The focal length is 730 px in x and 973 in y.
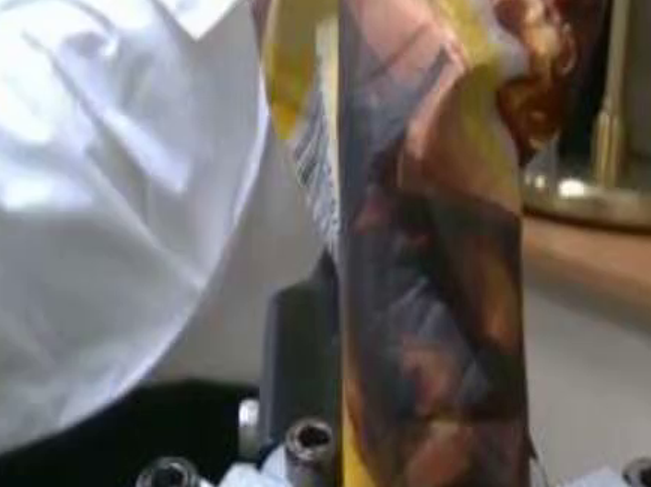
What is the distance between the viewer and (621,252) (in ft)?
1.76

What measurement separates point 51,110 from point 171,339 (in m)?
0.14

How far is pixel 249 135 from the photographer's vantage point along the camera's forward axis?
49.6 cm

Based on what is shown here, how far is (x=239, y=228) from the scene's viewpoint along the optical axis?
49.6 centimetres

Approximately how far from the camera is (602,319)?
504 millimetres

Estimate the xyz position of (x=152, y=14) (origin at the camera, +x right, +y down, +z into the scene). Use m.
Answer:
(-0.113, -0.111, 0.466)

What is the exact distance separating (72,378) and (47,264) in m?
0.06

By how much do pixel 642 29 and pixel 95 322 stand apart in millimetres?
650

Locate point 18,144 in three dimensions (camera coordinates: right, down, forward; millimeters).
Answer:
(-194, -46, 450)

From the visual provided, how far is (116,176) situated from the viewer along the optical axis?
0.47 m

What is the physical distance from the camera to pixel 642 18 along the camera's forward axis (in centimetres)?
82.2

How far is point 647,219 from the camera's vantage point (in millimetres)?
583

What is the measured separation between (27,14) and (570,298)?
0.40m

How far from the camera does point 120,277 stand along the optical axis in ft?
1.55

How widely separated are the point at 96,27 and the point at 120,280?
0.406 ft

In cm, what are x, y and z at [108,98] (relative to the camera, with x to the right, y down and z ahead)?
(-14.1, -7.0, 46.5)

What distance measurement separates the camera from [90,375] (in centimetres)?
47.8
